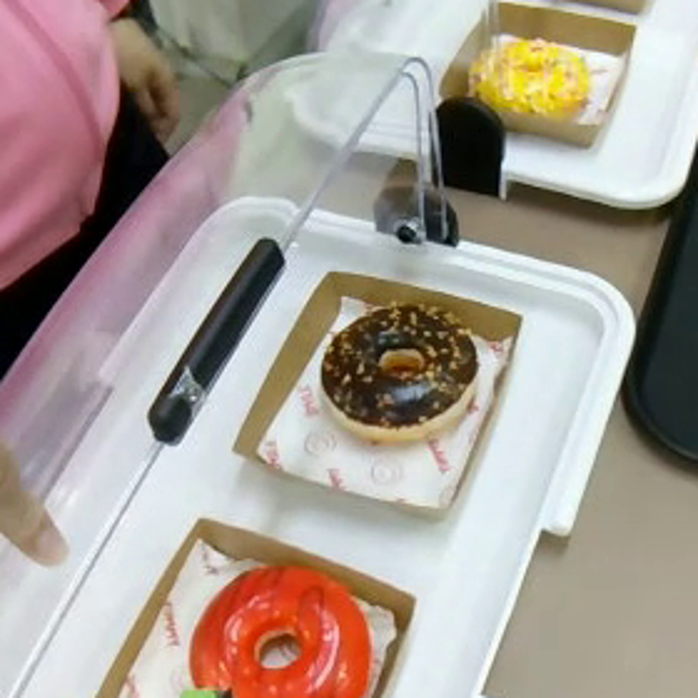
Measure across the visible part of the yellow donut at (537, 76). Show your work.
Physical size: about 9.2 cm
Opposite edges: (472, 69), (589, 84)
Size in the image = sqrt((589 - 472)^2 + (84 - 69)^2) = 118 px
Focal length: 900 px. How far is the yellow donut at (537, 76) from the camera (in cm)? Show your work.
Distance = focal length * physical size / size in the image = 900 * 9.2 / 118 = 70.2 cm
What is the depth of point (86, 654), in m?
0.472
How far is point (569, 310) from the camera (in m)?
0.568
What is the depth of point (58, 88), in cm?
55.9
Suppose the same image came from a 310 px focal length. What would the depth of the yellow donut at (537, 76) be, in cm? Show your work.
Distance = focal length * physical size / size in the image = 310 * 9.2 / 118 = 24.2 cm
